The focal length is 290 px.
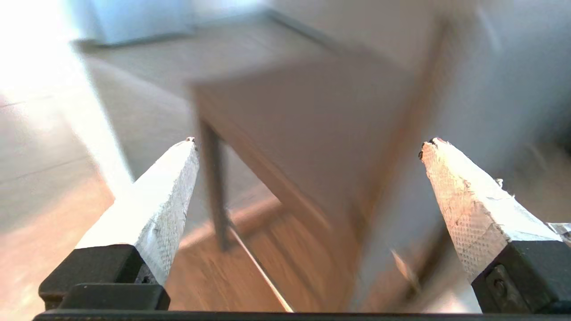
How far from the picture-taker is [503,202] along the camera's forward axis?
3.74 inches

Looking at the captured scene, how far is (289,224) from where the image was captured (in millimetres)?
998

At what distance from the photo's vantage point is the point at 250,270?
2.821 ft

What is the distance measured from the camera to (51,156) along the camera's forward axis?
1171mm

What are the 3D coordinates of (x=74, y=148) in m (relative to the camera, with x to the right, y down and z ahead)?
(-0.904, -0.069, 1.218)

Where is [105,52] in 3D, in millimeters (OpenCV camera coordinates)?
(-1207, -745, 1913)

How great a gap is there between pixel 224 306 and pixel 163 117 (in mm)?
1009

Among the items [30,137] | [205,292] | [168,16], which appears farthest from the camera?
[168,16]

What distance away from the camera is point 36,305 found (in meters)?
0.745

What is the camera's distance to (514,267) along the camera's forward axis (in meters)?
0.078

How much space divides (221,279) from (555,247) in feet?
2.804

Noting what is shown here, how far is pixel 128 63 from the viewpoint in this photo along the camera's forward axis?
184.3 cm

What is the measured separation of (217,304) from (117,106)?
1193mm

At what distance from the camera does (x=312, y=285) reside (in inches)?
33.17

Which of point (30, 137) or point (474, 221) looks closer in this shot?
point (474, 221)

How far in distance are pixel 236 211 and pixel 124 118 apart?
2.733 ft

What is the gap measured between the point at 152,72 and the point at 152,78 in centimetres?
7.1

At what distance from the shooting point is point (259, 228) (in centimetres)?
97.7

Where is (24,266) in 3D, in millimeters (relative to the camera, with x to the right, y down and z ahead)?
(-750, 292, 817)

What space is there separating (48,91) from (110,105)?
389 mm

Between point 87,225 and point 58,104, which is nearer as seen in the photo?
point 87,225

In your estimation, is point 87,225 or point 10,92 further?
point 10,92

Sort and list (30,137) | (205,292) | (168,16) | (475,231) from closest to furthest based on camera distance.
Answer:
(475,231), (205,292), (30,137), (168,16)
